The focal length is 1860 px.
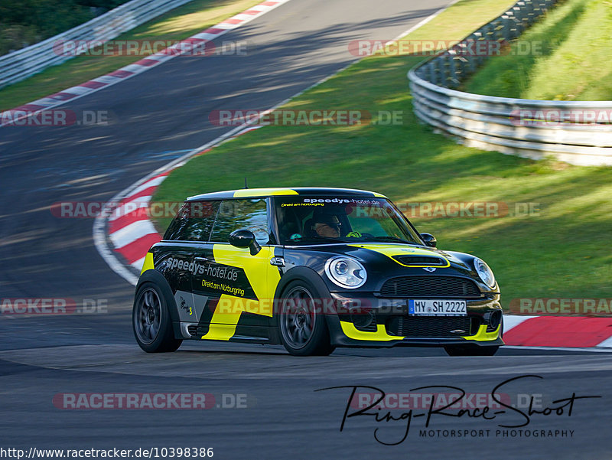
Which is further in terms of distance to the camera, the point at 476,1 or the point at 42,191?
the point at 476,1

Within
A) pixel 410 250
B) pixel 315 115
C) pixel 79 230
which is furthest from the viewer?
pixel 315 115

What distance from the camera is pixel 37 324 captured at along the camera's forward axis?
2039 cm

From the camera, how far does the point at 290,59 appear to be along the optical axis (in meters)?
55.9

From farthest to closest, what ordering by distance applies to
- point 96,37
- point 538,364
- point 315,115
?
point 96,37
point 315,115
point 538,364

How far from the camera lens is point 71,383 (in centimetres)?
1188

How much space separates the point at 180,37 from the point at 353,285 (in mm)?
51481

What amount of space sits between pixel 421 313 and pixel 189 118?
3244 cm

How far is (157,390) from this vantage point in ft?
35.9

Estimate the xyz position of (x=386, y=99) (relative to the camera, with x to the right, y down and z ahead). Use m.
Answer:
(1.93, -3.13, 44.50)

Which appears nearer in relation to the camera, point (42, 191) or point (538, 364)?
point (538, 364)

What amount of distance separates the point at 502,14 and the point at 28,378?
37.2 meters

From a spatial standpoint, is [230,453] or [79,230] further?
[79,230]

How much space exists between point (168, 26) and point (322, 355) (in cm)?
5479

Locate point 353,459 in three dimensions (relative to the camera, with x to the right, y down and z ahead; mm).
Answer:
(191, 917, 7430)

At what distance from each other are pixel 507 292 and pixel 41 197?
16.6 metres

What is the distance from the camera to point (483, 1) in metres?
67.1

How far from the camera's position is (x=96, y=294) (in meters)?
23.5

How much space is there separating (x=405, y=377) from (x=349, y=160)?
24.9 meters

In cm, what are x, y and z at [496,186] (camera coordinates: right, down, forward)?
(298, -68, 2902)

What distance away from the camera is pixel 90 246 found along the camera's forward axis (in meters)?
28.6

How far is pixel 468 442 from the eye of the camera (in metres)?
7.75

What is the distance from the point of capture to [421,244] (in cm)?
1645
